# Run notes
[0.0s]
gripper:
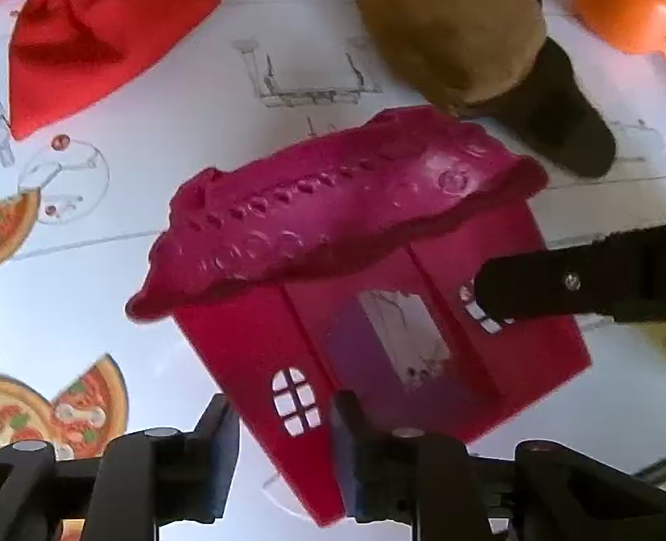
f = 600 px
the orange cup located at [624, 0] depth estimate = 0.267 meters.
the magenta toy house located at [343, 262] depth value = 0.158 meters.
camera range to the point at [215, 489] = 0.098 meters.
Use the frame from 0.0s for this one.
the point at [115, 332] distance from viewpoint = 0.183 meters.
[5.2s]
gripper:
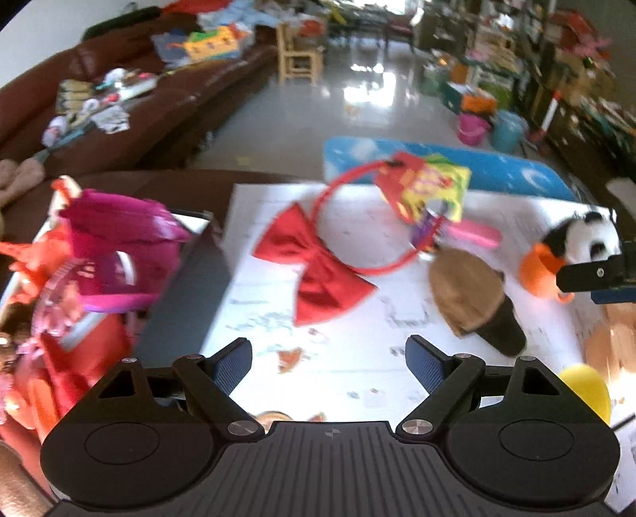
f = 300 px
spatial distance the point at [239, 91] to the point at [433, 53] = 2.095 meters.
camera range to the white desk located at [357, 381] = 0.266 meters.
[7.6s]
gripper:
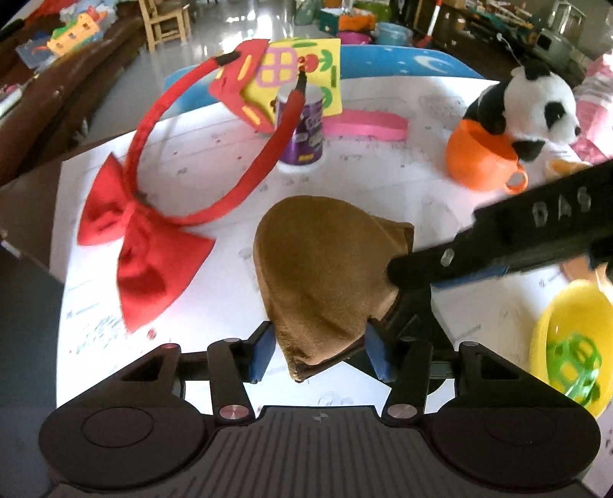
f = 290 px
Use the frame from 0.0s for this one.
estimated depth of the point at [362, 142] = 0.166 meters.
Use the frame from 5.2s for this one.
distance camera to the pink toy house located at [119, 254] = 0.223 meters.
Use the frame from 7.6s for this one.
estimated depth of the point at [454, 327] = 0.176 meters.
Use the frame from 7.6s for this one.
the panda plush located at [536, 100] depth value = 0.148 meters.
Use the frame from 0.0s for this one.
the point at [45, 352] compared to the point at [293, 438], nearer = The point at [293, 438].
